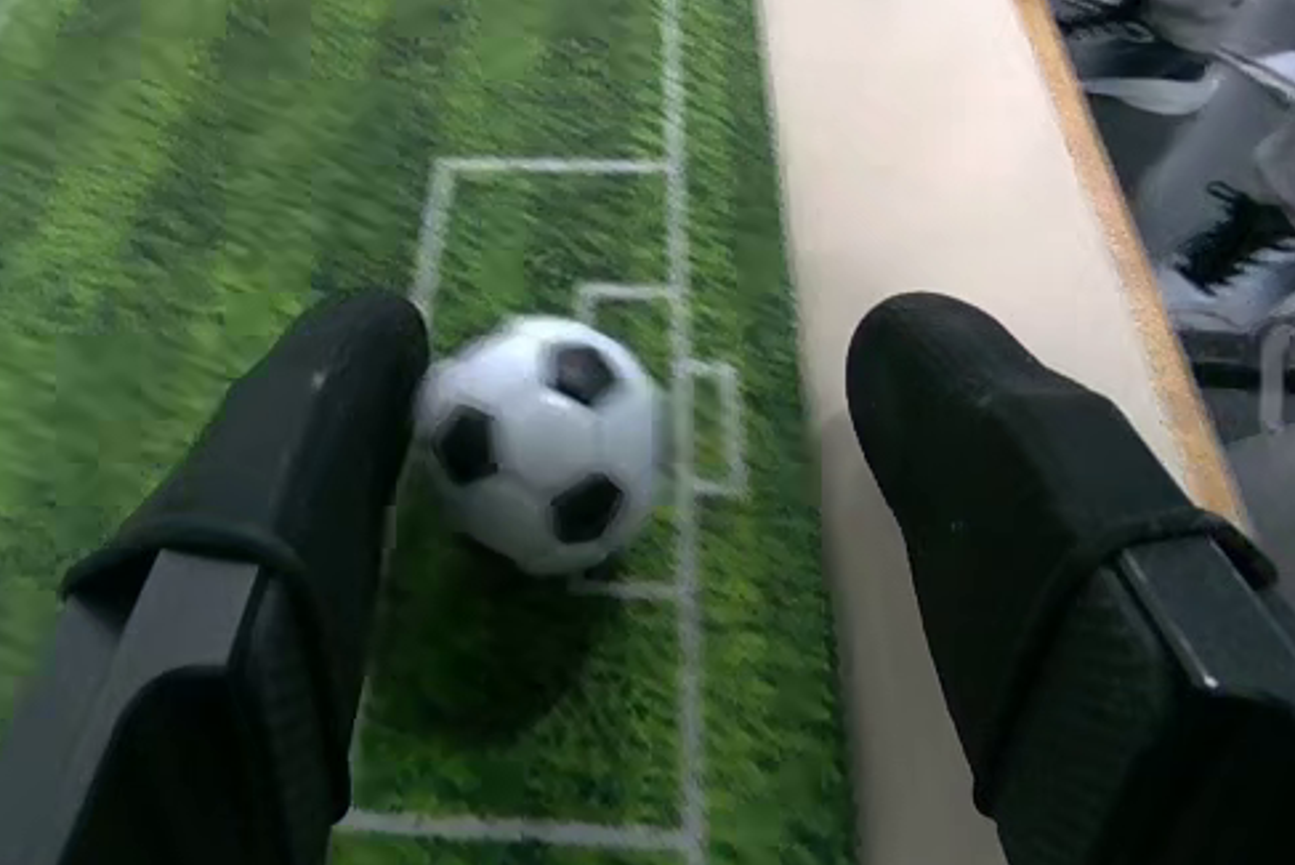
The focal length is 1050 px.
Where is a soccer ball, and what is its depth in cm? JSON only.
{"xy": [543, 445], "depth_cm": 8.5}
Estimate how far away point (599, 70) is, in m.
0.141
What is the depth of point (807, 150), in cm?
13.4
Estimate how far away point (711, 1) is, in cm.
15.0
